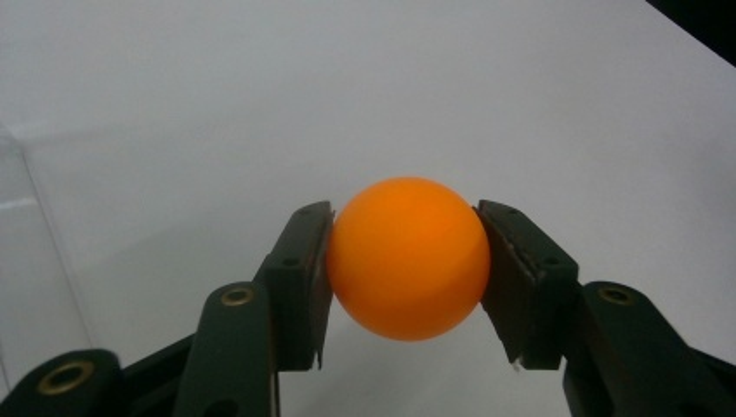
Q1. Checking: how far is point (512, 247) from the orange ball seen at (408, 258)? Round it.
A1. 2 centimetres.

